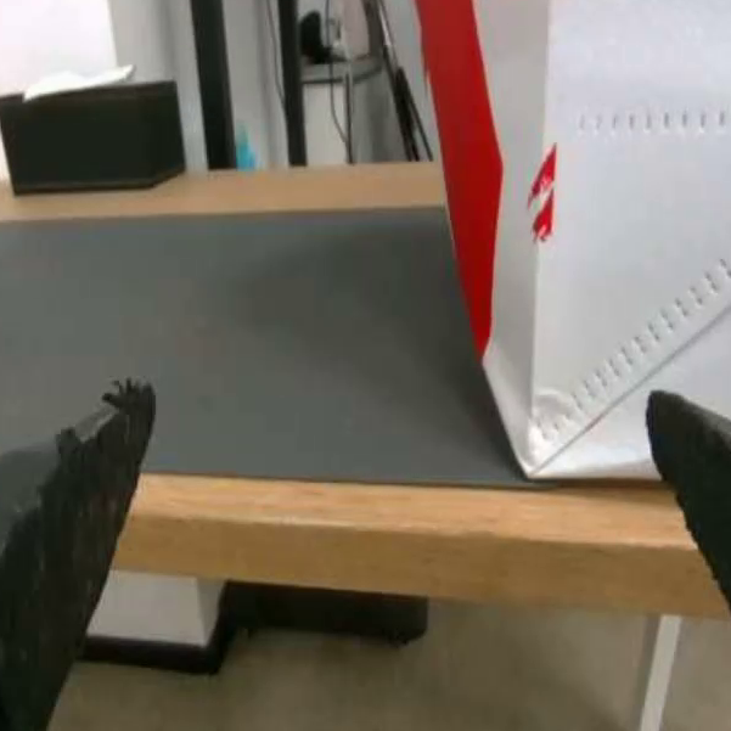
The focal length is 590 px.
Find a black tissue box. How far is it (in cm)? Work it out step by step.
Pixel: (111, 135)
Opposite edges: (3, 147), (182, 132)
Apparent span = √((182 - 3)² + (147 - 132)²) = 180 px
Physical span ≈ 22.9 cm
Distance from the camera = focal length · physical span / apparent span = 590 · 22.9 / 180 = 75.1 cm
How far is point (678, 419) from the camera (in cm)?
11.6
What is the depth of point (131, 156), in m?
0.758
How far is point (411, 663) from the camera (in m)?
1.188
